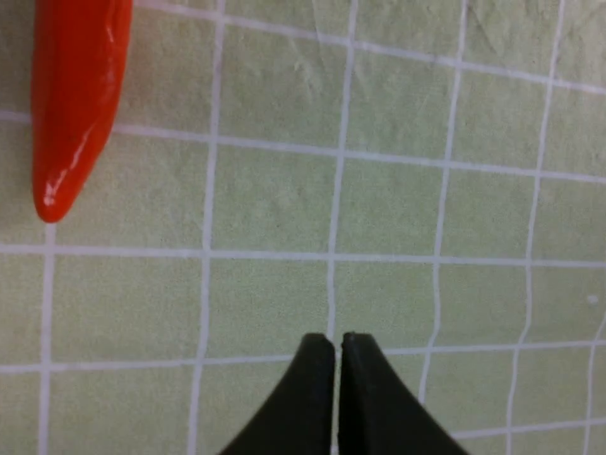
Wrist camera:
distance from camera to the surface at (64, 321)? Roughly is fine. 184 mm
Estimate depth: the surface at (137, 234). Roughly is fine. 188 mm
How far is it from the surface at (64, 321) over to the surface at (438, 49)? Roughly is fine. 165 mm
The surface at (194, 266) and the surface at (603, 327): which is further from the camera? the surface at (603, 327)
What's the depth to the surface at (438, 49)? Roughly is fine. 219 mm
